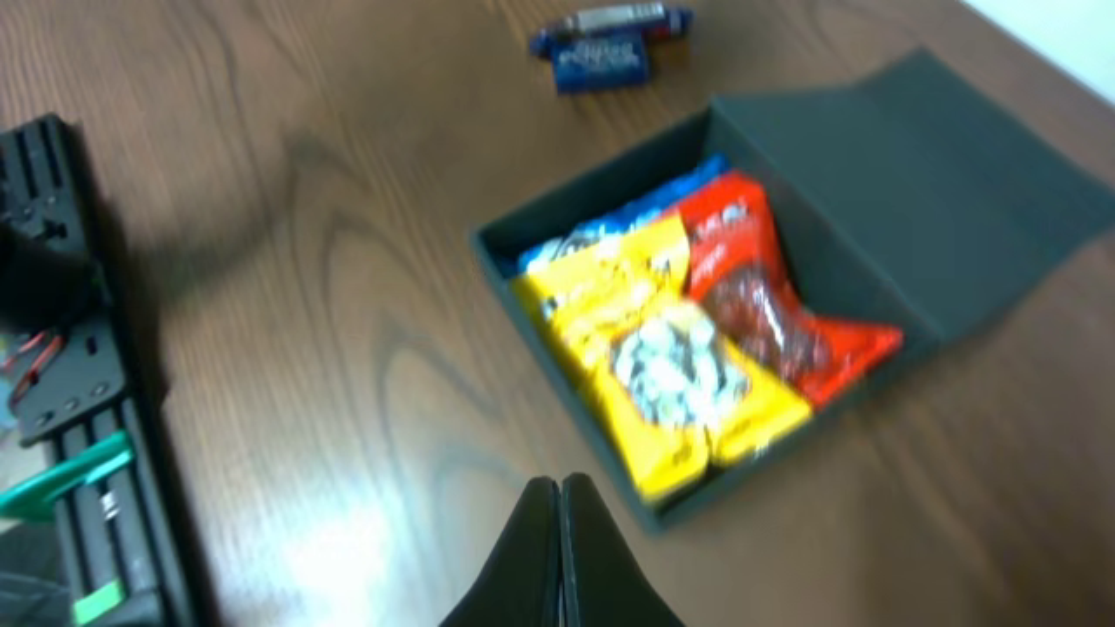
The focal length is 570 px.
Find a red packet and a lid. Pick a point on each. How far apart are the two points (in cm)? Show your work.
Red packet: pixel (819, 349), depth ≈ 30.8 cm
Lid: pixel (966, 208), depth ≈ 40.0 cm
Gap in the image plane ≈ 17.6 cm
Depth gap = 40.0 − 30.8 = 9.2 cm
Straight-line distance = √(gap in the image plane² + depth gap²) = √(17.6² + 9.2²) = 19.9 cm
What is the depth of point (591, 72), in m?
0.461
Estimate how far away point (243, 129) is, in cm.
49.4
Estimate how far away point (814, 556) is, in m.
0.325
